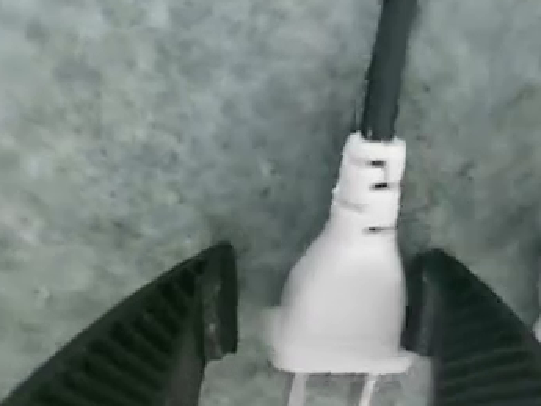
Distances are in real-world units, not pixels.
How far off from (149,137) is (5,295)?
0.124 ft

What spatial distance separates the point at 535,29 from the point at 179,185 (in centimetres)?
6.3

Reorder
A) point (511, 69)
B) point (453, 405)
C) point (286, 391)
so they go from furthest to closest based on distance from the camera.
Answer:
point (286, 391) → point (511, 69) → point (453, 405)

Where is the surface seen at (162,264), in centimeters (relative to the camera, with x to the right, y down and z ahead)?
(-1.8, 1.0, 12.2)

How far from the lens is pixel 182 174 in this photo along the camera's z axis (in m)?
0.116

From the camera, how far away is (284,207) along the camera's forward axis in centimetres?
11.9

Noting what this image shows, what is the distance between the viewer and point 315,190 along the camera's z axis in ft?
0.388

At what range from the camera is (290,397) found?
0.445 ft

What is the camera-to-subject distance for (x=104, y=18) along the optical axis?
105 millimetres

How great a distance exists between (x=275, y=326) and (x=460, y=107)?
4.9cm

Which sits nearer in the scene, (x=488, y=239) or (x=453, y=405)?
(x=453, y=405)

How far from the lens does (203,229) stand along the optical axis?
12.0 cm

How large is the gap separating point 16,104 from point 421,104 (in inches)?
2.51

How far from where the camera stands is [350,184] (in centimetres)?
10.6

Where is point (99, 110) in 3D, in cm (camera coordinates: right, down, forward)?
(-2.7, -1.5, 11.1)

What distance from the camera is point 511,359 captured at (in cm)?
9.7

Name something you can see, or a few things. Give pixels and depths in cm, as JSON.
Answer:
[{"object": "white two-prong plug", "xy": [347, 287], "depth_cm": 11.1}]

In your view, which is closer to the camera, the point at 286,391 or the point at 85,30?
the point at 85,30
